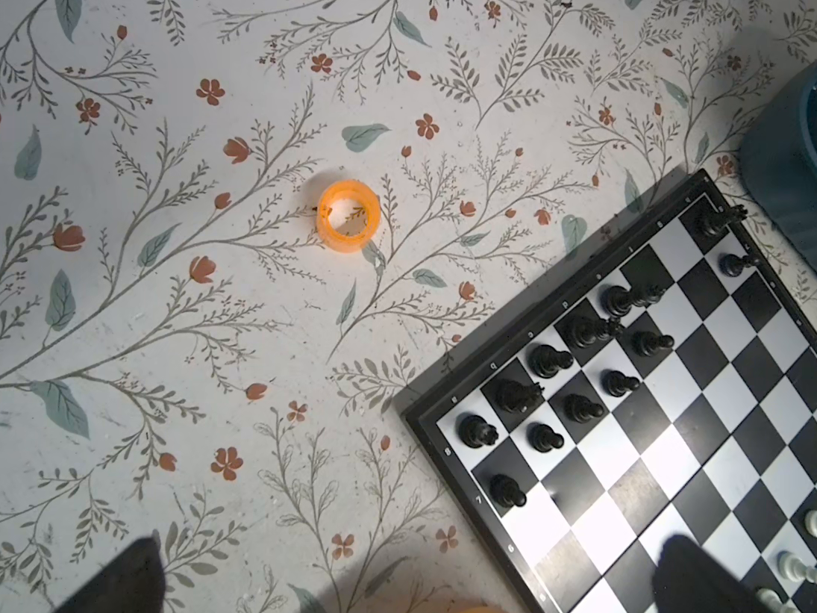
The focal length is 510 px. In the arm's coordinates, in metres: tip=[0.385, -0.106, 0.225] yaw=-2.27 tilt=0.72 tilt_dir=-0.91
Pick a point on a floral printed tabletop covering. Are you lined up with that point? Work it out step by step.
Floral printed tabletop covering: pixel (42, 344)
Where the gripper would land if lowered vertically: (340, 458)
Offset right in the picture ≈ -0.163 m
Offset up in the picture ≈ 0.060 m
Picture right, in the arm's axes = (cos(yaw), sin(yaw)) = (cos(-2.27), sin(-2.27)) = (-0.644, -0.765)
Picture up, in the arm's axes = (-sin(yaw), cos(yaw)) = (0.765, -0.644)
Move = offset right × picture right + offset up × picture up = -0.163 × (-0.644, -0.765) + 0.060 × (0.765, -0.644) = (0.151, 0.086) m
Target = tip + move = (0.385, -0.106) + (0.151, 0.086) = (0.536, -0.020) m
Distance to move = √(0.151² + 0.086²) = 0.174 m
Lined up (within 0.02 m)? 0.174 ≥ 0.02, so no
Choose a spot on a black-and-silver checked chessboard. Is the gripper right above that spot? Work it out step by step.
Black-and-silver checked chessboard: pixel (718, 450)
Where the gripper would land if lowered vertically: (340, 458)
Offset right in the picture ≈ 0.247 m
Offset up in the picture ≈ -0.001 m
Picture right, in the arm's axes = (cos(yaw), sin(yaw)) = (cos(-2.27), sin(-2.27)) = (-0.644, -0.765)
Picture up, in the arm's axes = (-sin(yaw), cos(yaw)) = (0.765, -0.644)
Move = offset right × picture right + offset up × picture up = 0.247 × (-0.644, -0.765) + (-0.001) × (0.765, -0.644) = (-0.160, -0.188) m
Target = tip + move = (0.385, -0.106) + (-0.160, -0.188) = (0.225, -0.294) m
Distance to move = √((-0.160)² + (-0.188)²) = 0.247 m
Lined up (within 0.02 m)? 0.247 ≥ 0.02, so no
